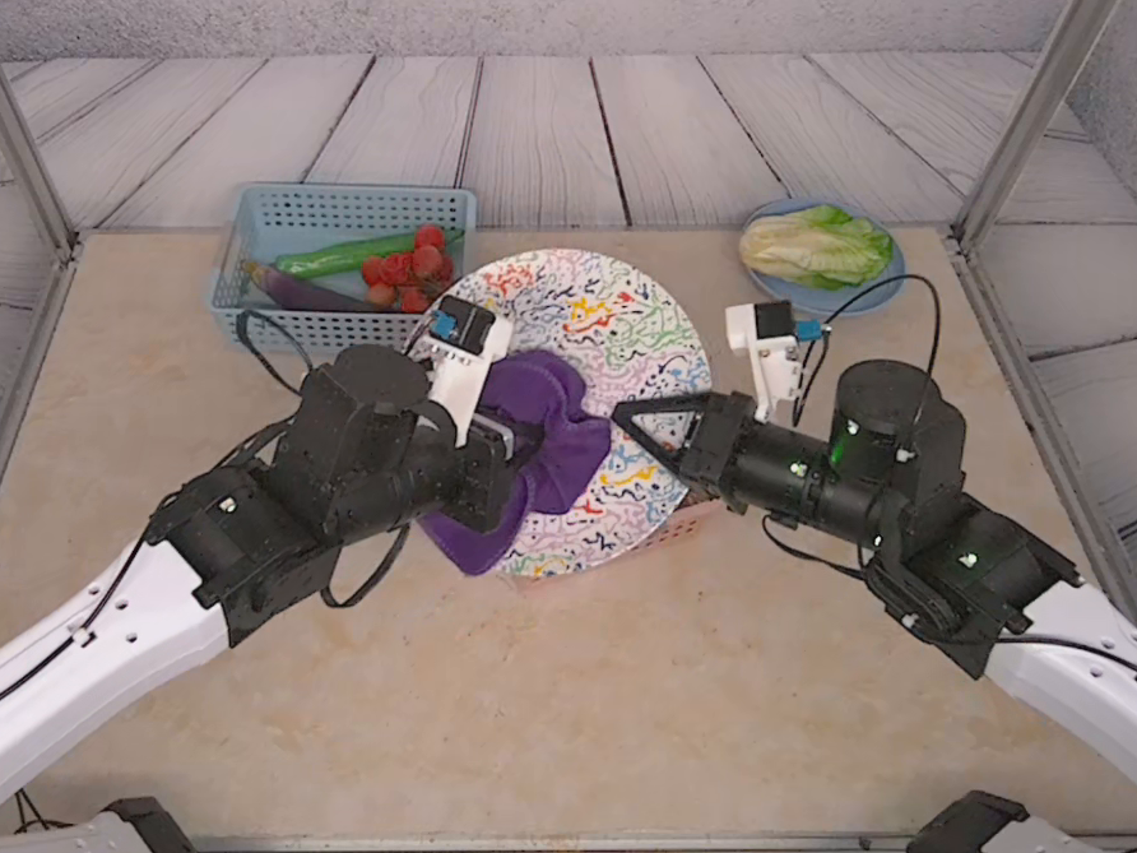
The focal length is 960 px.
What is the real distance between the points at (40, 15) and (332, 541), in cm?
77.2
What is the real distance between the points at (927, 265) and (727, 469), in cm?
73.1
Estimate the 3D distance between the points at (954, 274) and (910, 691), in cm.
56.0
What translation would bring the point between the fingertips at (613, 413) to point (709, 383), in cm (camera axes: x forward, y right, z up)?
-1.6, 6.6, 2.4
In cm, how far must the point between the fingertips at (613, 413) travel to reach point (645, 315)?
8.1
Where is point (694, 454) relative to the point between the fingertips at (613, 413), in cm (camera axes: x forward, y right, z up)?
-8.2, 3.9, -1.7
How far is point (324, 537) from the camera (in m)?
0.54
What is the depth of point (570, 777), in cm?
81.7
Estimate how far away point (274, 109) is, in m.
1.12
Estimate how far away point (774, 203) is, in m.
1.23
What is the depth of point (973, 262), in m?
1.26
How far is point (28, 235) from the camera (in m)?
1.23
